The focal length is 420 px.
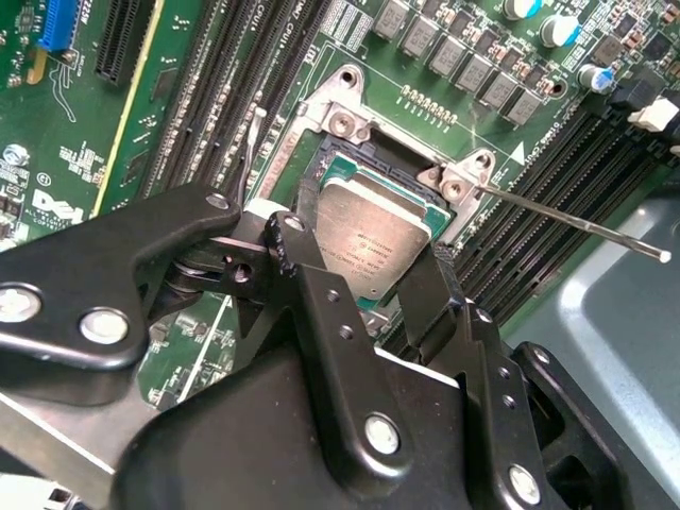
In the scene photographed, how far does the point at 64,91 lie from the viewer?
141 millimetres

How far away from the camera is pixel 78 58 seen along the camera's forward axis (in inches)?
5.37

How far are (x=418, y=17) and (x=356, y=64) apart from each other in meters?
0.02

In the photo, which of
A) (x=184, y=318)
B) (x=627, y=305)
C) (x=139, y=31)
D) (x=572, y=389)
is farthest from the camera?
(x=184, y=318)

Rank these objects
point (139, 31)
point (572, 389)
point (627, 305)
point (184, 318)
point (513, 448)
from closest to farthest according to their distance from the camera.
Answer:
point (513, 448) → point (572, 389) → point (139, 31) → point (627, 305) → point (184, 318)

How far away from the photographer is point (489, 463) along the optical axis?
0.07m

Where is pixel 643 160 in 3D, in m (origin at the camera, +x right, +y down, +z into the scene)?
(0.108, -0.033, 0.148)

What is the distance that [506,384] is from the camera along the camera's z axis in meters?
0.09

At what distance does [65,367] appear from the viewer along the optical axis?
5.6 cm

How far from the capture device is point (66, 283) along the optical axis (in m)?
0.07

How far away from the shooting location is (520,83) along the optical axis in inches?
5.33

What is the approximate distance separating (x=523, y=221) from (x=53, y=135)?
0.576ft

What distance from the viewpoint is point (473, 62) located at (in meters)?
0.13

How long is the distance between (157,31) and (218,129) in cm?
4.3

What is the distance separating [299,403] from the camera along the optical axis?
69mm

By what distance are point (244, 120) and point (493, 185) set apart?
93 millimetres

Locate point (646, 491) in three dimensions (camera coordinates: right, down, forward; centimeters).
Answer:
(6.2, 4.8, 8.4)

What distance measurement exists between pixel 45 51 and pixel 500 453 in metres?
0.16

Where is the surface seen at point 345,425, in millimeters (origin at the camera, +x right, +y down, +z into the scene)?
(1, 25, 61)

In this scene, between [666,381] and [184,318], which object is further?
[184,318]

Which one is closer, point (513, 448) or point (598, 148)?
point (513, 448)

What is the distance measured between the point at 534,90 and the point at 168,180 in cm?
13.1

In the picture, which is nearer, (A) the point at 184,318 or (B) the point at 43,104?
(B) the point at 43,104
